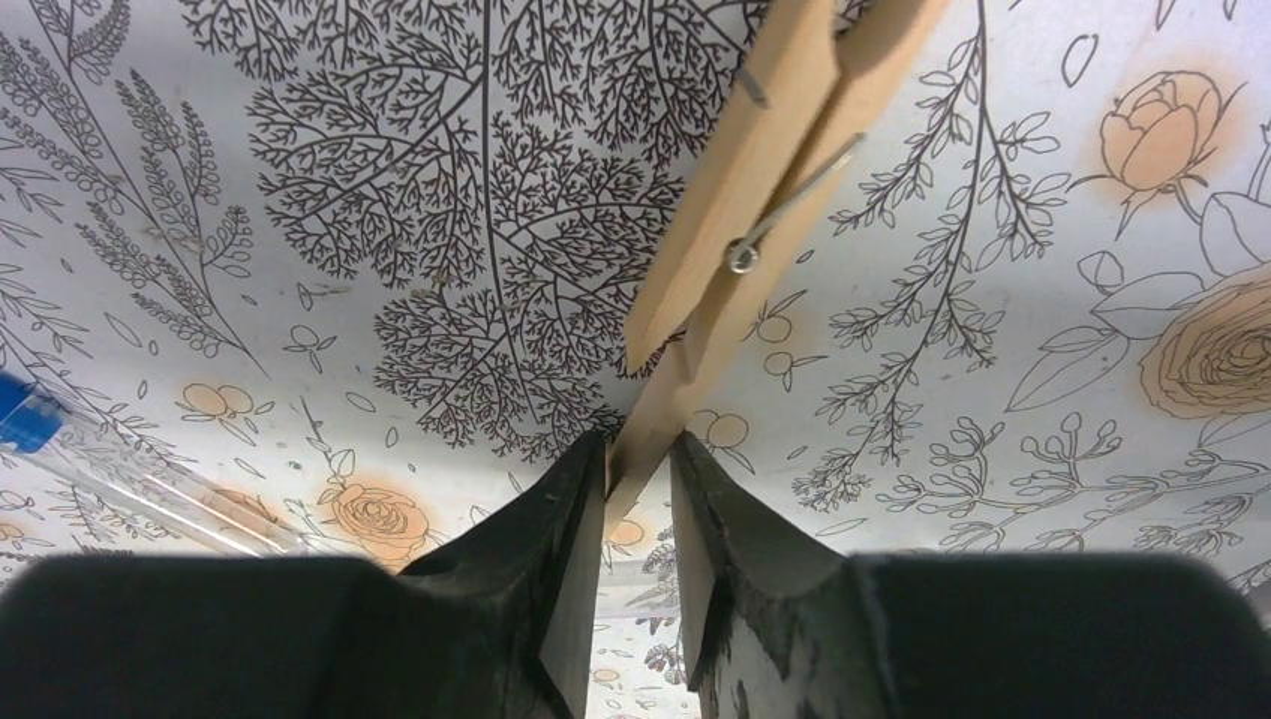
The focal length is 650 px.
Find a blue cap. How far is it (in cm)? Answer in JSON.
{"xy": [29, 412], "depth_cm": 14.7}
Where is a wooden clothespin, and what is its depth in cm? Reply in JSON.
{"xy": [819, 83], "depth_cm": 8.6}
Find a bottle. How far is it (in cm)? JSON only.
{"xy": [72, 445], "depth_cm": 15.9}
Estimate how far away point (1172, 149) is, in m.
0.100
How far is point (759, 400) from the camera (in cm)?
14.0
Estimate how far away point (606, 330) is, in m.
0.130
